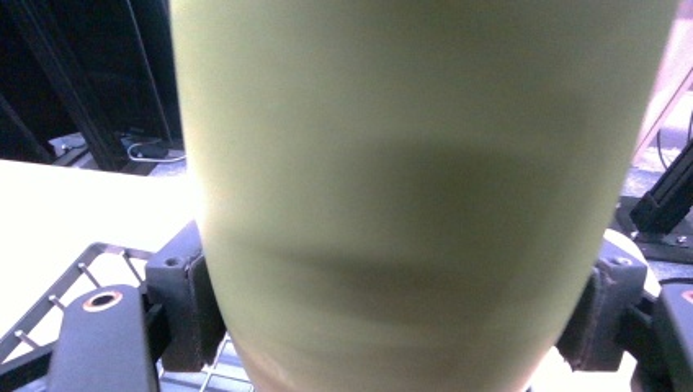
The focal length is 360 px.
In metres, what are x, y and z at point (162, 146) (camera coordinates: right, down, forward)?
(-0.752, -0.203, 1.453)

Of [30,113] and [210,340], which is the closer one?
[210,340]

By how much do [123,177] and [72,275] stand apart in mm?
255

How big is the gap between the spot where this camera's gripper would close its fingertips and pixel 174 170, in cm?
153.6

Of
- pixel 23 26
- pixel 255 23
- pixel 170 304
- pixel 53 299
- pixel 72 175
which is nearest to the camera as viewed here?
pixel 255 23

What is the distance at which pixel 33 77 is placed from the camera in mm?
1188

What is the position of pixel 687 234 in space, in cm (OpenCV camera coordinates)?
(113.9, 13.0, 117.9)

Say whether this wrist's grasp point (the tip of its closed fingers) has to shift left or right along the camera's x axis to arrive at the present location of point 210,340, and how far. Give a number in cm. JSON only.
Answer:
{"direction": "left", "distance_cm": 3.8}

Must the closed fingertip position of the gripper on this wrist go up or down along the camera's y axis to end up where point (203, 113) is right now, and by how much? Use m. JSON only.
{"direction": "up", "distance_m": 0.018}

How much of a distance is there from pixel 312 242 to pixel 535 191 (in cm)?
3.0

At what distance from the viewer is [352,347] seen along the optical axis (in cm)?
5.8

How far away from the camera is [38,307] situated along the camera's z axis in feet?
0.560

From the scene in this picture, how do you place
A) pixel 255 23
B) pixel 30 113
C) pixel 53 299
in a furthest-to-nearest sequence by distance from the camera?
pixel 30 113 → pixel 53 299 → pixel 255 23

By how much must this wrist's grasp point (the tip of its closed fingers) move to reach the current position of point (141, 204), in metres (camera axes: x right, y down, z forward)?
(-0.226, 0.003, 0.263)

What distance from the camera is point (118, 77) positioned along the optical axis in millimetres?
1227

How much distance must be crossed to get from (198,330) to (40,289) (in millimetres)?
328

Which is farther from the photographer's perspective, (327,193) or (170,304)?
(170,304)

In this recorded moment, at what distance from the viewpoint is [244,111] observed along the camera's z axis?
45 millimetres

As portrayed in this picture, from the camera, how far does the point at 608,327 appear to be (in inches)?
2.77

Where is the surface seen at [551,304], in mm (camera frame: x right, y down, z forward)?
(34, 18, 58)

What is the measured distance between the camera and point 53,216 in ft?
1.198

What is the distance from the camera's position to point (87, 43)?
45.43 inches

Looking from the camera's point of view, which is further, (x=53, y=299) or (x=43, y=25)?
(x=43, y=25)

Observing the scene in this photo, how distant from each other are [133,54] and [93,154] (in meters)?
0.522

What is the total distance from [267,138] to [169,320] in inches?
1.95

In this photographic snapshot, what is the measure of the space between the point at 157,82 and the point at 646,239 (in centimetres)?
172.8

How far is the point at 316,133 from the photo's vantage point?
1.71 inches
